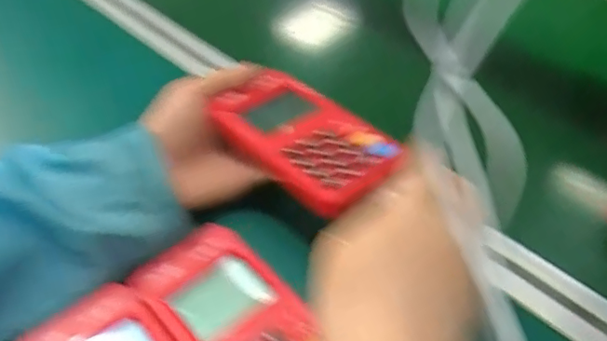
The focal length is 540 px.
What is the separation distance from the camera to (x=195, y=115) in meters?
0.370

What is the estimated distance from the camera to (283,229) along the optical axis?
1.269 ft

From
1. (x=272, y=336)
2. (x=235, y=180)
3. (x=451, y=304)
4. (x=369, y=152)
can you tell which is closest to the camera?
(x=451, y=304)

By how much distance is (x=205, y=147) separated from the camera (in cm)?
37.4

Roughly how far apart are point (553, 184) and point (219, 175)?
0.847ft

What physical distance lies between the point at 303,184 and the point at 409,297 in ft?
0.300

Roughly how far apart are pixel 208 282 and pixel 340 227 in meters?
0.093

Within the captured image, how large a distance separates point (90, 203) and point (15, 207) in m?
0.039

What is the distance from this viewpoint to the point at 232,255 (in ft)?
1.082

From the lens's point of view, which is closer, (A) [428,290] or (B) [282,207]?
(A) [428,290]

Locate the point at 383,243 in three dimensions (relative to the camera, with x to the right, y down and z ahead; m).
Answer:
(0.041, 0.037, 0.274)

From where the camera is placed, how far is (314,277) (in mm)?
281

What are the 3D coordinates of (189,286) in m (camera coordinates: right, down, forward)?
(-0.068, 0.069, 0.320)

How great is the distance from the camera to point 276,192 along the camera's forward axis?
37.5 cm

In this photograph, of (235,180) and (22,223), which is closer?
(22,223)

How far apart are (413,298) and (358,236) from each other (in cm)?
4.1

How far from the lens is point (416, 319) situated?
10.56 inches

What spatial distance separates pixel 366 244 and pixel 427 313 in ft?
0.148

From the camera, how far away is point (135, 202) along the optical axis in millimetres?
323

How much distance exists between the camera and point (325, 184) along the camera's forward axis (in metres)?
0.317

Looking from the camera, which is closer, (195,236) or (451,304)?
(451,304)

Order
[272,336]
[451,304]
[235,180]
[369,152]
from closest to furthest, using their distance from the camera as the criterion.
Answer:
1. [451,304]
2. [272,336]
3. [369,152]
4. [235,180]

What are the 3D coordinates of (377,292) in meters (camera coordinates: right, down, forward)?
(0.037, 0.061, 0.273)
